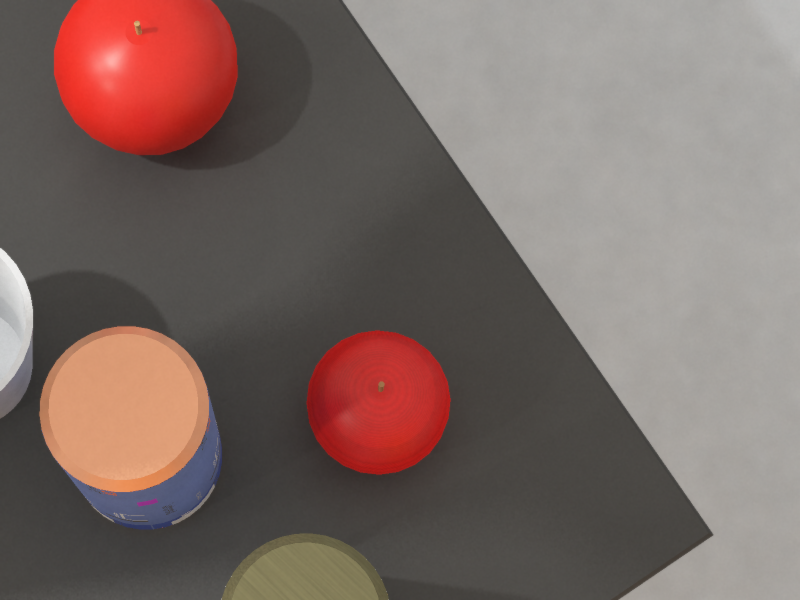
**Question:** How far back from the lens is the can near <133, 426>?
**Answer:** 753 millimeters

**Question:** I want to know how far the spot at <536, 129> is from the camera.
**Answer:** 1653 millimeters

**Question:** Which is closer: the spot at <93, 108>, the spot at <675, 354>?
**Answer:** The spot at <93, 108>

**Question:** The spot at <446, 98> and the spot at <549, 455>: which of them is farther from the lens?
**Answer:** The spot at <446, 98>

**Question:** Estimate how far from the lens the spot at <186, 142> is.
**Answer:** 873 millimeters

